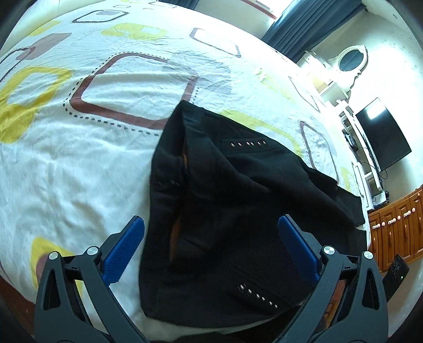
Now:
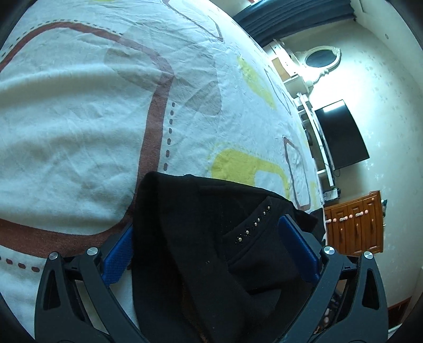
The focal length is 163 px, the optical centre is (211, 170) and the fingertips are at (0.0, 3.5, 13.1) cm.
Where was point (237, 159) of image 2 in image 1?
[240, 115]
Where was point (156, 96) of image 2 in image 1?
[189, 84]
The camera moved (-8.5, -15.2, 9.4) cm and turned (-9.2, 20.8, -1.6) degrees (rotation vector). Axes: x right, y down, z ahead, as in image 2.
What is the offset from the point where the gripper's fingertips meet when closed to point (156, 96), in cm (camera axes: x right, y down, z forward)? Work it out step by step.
Same point in image 1: (189, 84)
Lens distortion: too large to triangulate
Depth by eye ≈ 14.0 cm
Right of the camera ≈ -5.3 cm
Down from the camera ≈ -7.1 cm
From the fingertips = (right, down, depth) − fingertips = (-5.3, -7.1, 14.0) − (0.0, 3.5, 13.1) = (-5.3, -10.6, 0.9) cm
Between the fingers? no
